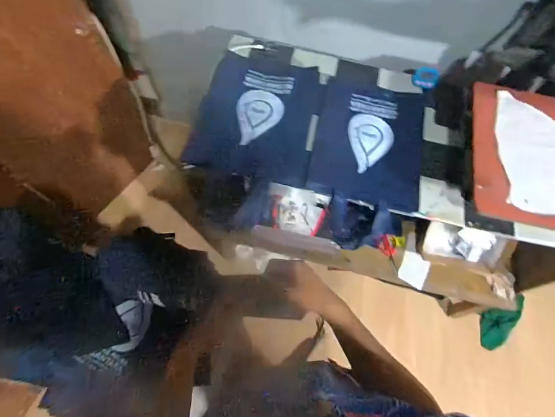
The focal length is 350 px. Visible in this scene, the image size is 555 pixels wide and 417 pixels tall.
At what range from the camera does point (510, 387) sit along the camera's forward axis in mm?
1572

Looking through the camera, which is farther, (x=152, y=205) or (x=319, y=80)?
(x=152, y=205)

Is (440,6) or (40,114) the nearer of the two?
(440,6)

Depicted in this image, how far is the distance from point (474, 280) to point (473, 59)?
82.3 cm

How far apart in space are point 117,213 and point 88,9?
2.936 ft

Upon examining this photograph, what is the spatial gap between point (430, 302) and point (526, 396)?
62.2 centimetres

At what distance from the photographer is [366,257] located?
1.45 meters

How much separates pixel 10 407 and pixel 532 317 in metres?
2.22

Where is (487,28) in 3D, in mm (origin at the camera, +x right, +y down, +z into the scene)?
(620, -528, 1009)

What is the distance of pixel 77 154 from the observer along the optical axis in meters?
1.37

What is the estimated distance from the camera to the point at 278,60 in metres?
1.15

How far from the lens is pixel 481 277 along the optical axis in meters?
1.35

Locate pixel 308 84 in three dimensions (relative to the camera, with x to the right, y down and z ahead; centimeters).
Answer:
(9.8, -38.1, 108.4)

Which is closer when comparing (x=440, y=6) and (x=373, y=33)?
(x=440, y=6)

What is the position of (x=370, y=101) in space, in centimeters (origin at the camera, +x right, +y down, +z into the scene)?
(29.8, -34.0, 110.7)

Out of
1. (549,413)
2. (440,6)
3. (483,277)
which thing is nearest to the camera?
(440,6)

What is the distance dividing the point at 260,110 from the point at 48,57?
0.70 m

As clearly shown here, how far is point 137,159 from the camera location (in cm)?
167.5

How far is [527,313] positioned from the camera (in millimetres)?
1752

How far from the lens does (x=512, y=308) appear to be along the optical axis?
4.397 feet

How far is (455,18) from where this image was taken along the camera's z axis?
103.2 centimetres

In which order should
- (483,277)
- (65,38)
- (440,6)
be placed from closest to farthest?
(440,6)
(65,38)
(483,277)

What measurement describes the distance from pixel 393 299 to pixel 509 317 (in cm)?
51.1
